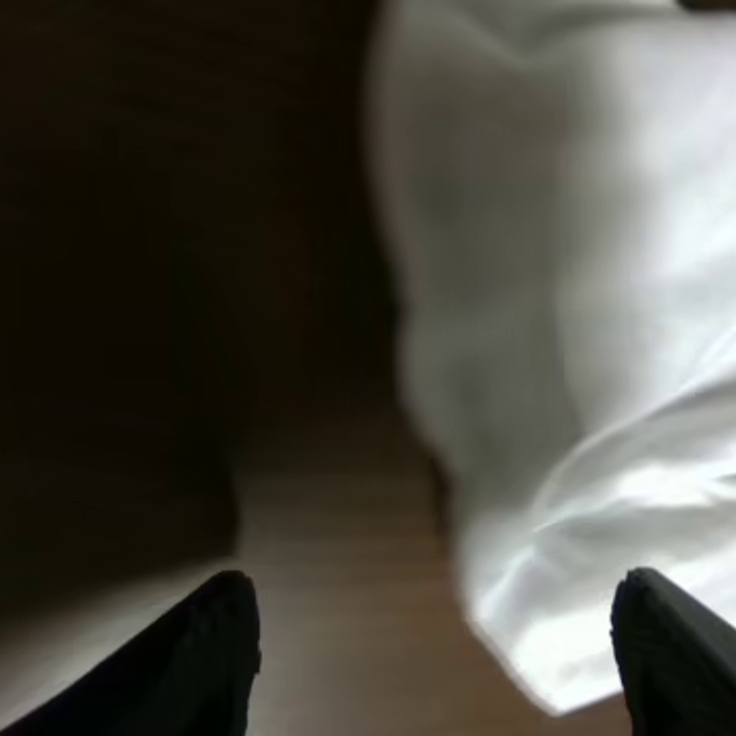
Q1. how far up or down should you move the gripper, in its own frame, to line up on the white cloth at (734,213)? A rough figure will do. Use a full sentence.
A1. In the wrist camera image, the vertical offset of the white cloth from the gripper's pointing line is 4 cm up.

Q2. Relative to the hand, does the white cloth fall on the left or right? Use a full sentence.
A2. To center on the white cloth, the arm must translate right.

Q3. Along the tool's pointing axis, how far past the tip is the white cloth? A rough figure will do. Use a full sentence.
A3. The forward distance from the fingertips along the tool axis to the white cloth is 6 cm.

